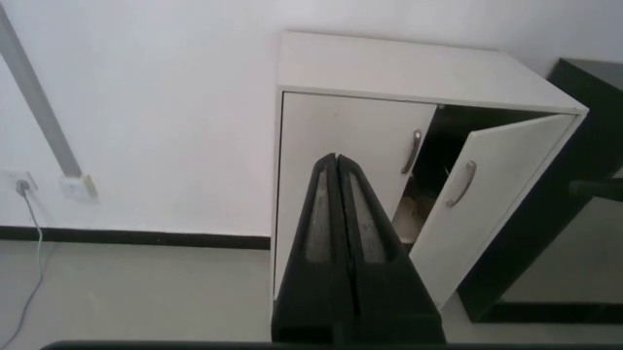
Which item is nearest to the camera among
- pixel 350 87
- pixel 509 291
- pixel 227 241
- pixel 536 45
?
pixel 350 87

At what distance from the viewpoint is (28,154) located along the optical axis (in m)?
0.78

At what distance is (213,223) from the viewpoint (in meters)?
0.95

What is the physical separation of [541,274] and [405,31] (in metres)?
0.66

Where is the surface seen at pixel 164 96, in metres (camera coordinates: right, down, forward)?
(-0.312, -0.178, 0.690)

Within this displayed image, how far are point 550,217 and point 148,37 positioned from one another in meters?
0.90

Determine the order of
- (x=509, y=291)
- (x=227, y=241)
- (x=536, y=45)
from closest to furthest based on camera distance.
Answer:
(x=536, y=45) < (x=509, y=291) < (x=227, y=241)

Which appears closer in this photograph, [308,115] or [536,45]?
[308,115]

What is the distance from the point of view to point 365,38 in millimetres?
620

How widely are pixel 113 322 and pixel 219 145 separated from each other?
1.821 ft

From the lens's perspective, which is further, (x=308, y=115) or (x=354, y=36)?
(x=354, y=36)

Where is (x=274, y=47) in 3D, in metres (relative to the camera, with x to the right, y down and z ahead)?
(-0.069, -0.260, 0.629)

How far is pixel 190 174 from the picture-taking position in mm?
827

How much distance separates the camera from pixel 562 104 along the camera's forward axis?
469 mm

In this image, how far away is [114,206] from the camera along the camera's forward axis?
0.89m

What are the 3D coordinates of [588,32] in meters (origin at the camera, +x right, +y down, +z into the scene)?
(0.571, -0.297, 0.642)

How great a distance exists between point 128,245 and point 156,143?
41.7 cm

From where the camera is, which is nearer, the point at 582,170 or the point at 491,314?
the point at 582,170

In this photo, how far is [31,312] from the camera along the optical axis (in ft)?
2.76

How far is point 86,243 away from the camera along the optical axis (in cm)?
98.0

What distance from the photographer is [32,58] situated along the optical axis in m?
0.63

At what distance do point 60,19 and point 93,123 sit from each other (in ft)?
0.72

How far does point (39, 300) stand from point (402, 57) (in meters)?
1.09
